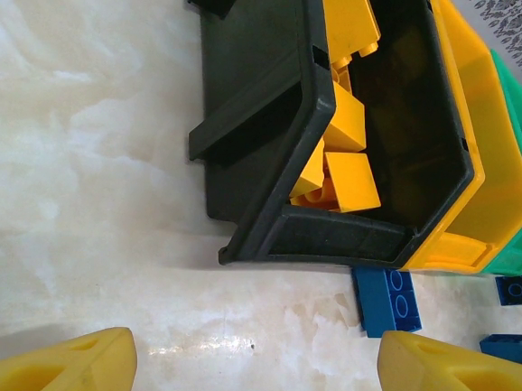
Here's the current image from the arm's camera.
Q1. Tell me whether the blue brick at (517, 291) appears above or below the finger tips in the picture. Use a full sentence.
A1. In the picture, the blue brick at (517, 291) is above the finger tips.

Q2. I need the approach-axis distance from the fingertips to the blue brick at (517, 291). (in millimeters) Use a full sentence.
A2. The forward offset of the blue brick at (517, 291) from the gripper's fingertips along the gripper's axis is 237 millimeters.

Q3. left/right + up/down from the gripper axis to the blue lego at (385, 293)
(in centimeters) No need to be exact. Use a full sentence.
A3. To center the blue lego at (385, 293) on the tool axis, the gripper moves 7 centimeters right and 6 centimeters down.

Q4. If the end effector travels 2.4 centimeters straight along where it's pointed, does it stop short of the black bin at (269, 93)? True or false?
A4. true

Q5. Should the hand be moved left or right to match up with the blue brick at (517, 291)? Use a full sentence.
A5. For alignment with the blue brick at (517, 291), the direction of travel is right.

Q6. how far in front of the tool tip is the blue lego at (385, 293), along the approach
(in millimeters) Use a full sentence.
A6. The remaining forward travel before the fingers are even with the blue lego at (385, 293) is 96 millimeters.

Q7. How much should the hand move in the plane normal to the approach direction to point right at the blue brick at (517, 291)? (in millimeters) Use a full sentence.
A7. The in-plane displacement from the gripper axis to the blue brick at (517, 291) amounts to 280 millimeters right and 164 millimeters down.

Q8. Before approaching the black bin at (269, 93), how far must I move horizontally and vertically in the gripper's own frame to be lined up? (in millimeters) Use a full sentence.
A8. In the end effector's frame, pointing the fingers straight at the black bin at (269, 93) calls for a shift of 4 millimeters right and 57 millimeters up.

